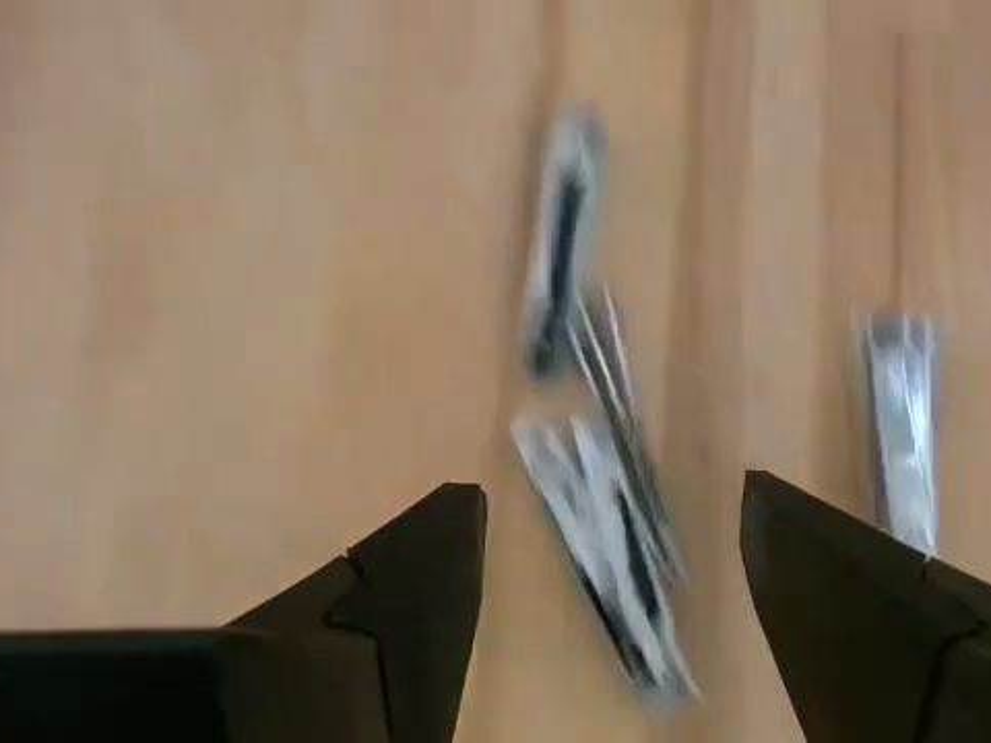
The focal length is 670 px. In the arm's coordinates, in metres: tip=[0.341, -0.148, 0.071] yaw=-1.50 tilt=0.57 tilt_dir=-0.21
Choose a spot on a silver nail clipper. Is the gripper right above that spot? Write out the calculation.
Silver nail clipper: pixel (595, 506)
Going straight down, the gripper lands at: (538, 503)
Gap right in the image ≈ 0.016 m
Gap up in the image ≈ -0.001 m
Image right, in the arm's axes = (cos(yaw), sin(yaw)) = (cos(-1.50), sin(-1.50)) = (0.071, -0.997)
Image up, in the arm's axes = (-sin(yaw), cos(yaw)) = (0.997, 0.071)
Move = gap right × image right + gap up × image up = 0.016 × (0.071, -0.997) + (-0.001) × (0.997, 0.071) = (0.000, -0.016) m
New position = tip + move = (0.341, -0.148) + (0.000, -0.016) = (0.341, -0.164) m
Distance to move = √(0.000² + (-0.016)²) = 0.016 m
Lined up (within 0.02 m)? 0.016 < 0.02, so yes
